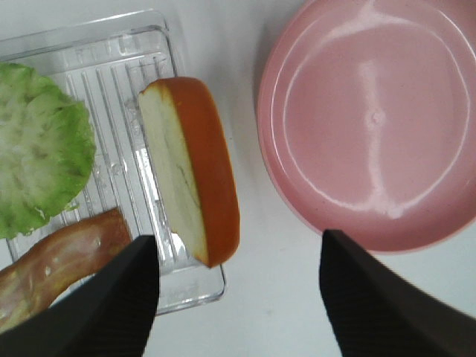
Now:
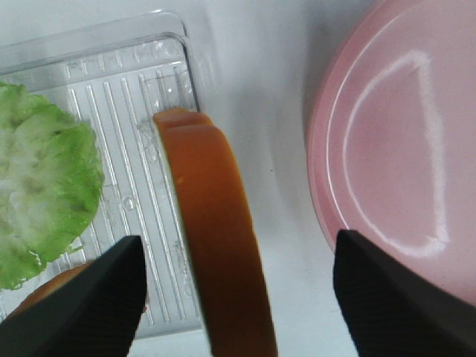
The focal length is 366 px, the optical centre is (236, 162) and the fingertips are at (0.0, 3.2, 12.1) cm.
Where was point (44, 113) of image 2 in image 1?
[50, 92]
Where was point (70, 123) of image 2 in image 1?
[69, 102]
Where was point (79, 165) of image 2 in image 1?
[76, 136]
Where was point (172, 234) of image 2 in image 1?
[153, 192]
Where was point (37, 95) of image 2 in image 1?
[45, 77]
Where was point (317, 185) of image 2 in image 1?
[267, 150]
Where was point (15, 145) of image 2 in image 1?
[27, 117]
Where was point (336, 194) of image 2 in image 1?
[281, 157]
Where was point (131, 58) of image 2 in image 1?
[119, 49]
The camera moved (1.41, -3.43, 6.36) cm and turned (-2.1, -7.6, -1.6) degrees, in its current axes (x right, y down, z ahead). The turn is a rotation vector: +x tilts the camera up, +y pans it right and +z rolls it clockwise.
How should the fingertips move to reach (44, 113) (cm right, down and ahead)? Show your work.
Same point in image 1: (50, 92)
Lens distortion: small
Corrected for the turn = (50, 92) rotated by (2.1, 7.6, 1.6) degrees = (108, 78)
Parallax in x = 108 − 44 = 64 px
Pixels from centre = 108 − 236 = -128 px
Depth = (focal length × move right − pixels from centre × move ahead) ÷ parallax = (366 × 1.41 − (-128) × 6.36) ÷ 64 = (516.06 − (-814.08)) ÷ 64 = 1330.14 ÷ 64 = 20.8 cm
Right of the camera = (x − centre x) × depth ÷ focal length = (44 − 236) × 20.8 ÷ 366 = -10.9 cm
Down from the camera = (y − centre y) × depth ÷ focal length = (113 − 162) × 20.8 ÷ 366 = -2.8 cm
Offset = (right, down, depth) − fingertips = (-10.9, -2.8, 20.8) − (0.0, 3.2, 12.1) = (-10.9, -6.0, 8.7) cm
Is that point where the fingertips would close? no
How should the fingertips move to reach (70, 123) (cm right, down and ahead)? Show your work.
Same point in image 1: (69, 102)
Lens distortion: small
Corrected for the turn = (69, 102) rotated by (2.1, 7.6, 1.6) degrees = (126, 88)
Parallax in x = 126 − 70 = 56 px
Pixels from centre = 126 − 236 = -110 px
Depth = (focal length × move right − pixels from centre × move ahead) ÷ parallax = (366 × 1.41 − (-110) × 6.36) ÷ 56 = (516.06 − (-699.6)) ÷ 56 = 1215.66 ÷ 56 = 21.7 cm
Right of the camera = (x − centre x) × depth ÷ focal length = (70 − 236) × 21.7 ÷ 366 = -9.8 cm
Down from the camera = (y − centre y) × depth ÷ focal length = (123 − 162) × 21.7 ÷ 366 = -2.3 cm
Offset = (right, down, depth) − fingertips = (-9.8, -2.3, 21.7) − (0.0, 3.2, 12.1) = (-9.8, -5.5, 9.6) cm
Is that point where the fingertips would close? no
